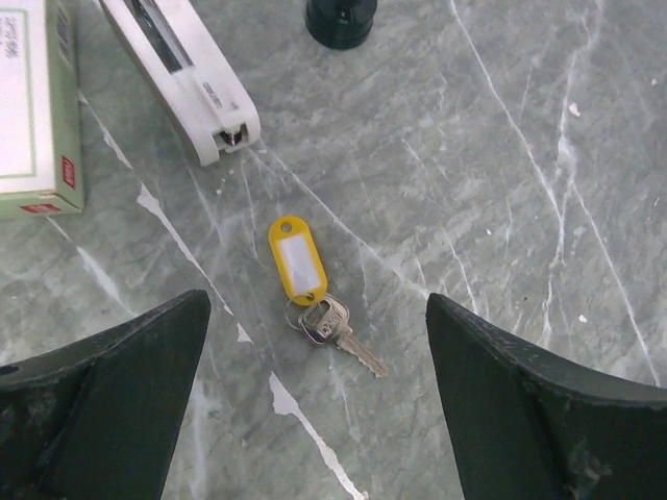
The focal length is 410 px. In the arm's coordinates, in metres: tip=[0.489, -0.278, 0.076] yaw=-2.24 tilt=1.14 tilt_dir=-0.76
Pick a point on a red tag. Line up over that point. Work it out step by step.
Red tag: pixel (68, 167)
Where the gripper would land: (313, 320)
Error right in the image ~ -0.117 m
Error up in the image ~ 0.066 m
Image right, in the arm's axes = (cos(yaw), sin(yaw)) = (cos(-2.24), sin(-2.24)) = (-0.620, -0.784)
Image up, in the arm's axes = (-sin(yaw), cos(yaw)) = (0.784, -0.620)
Move = error right * image right + error up * image up = -0.117 * (-0.620, -0.784) + 0.066 * (0.784, -0.620) = (0.124, 0.051) m
New position = tip + move = (0.489, -0.278) + (0.124, 0.051) = (0.613, -0.227) m
Distance to move = sqrt(0.124**2 + 0.051**2) = 0.134 m
Lined up already (within 0.02 m)? 0.134 >= 0.02, so no
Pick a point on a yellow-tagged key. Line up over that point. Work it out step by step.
Yellow-tagged key: pixel (290, 239)
Where the gripper would land: (313, 320)
Error right in the image ~ -0.014 m
Error up in the image ~ 0.041 m
Image right, in the arm's axes = (cos(yaw), sin(yaw)) = (cos(-2.24), sin(-2.24)) = (-0.620, -0.784)
Image up, in the arm's axes = (-sin(yaw), cos(yaw)) = (0.784, -0.620)
Move = error right * image right + error up * image up = -0.014 * (-0.620, -0.784) + 0.041 * (0.784, -0.620) = (0.041, -0.014) m
New position = tip + move = (0.489, -0.278) + (0.041, -0.014) = (0.530, -0.292) m
Distance to move = sqrt(0.041**2 + (-0.014)**2) = 0.043 m
Lined up already (within 0.02 m)? 0.043 >= 0.02, so no
